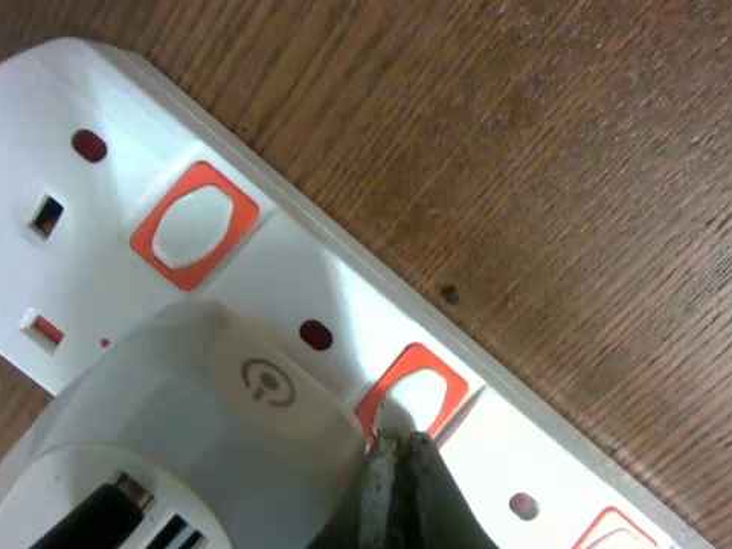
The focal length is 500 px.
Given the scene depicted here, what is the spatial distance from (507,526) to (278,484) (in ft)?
0.187

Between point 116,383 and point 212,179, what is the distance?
1.68 inches

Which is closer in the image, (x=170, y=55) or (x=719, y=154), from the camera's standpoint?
(x=719, y=154)

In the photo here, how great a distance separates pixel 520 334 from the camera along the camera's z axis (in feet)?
0.385

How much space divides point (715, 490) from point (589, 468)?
1.75 inches

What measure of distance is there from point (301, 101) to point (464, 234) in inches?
1.90

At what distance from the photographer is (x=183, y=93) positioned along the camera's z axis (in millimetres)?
116

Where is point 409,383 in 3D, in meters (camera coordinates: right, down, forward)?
(0.009, 0.022, 0.101)

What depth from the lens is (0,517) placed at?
0.081m

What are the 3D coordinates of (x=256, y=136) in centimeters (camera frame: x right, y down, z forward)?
(-2.5, -3.2, 11.8)

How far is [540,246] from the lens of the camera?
0.366 feet

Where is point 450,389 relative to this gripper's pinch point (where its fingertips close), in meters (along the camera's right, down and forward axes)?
(0.010, -0.011, 0.006)

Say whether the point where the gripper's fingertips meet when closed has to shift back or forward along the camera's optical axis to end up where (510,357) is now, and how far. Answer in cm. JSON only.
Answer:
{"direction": "forward", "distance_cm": 2.5}

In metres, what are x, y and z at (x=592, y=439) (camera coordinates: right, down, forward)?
(0.057, 0.042, 0.120)

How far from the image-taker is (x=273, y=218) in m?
0.099

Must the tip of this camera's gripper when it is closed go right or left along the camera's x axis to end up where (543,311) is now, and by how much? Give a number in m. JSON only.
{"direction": "right", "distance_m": 0.035}

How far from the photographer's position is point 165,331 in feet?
0.262

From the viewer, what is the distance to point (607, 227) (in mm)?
107

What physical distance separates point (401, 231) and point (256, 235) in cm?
3.5

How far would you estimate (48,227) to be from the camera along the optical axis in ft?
0.348

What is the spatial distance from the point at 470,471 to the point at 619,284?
0.177ft

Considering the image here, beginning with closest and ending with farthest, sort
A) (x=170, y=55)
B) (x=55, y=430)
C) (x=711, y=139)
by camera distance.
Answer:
(x=55, y=430) → (x=711, y=139) → (x=170, y=55)

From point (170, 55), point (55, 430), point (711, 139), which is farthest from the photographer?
point (170, 55)

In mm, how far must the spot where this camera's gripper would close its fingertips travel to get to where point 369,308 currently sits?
29

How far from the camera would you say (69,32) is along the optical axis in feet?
0.399

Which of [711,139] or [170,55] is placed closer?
[711,139]
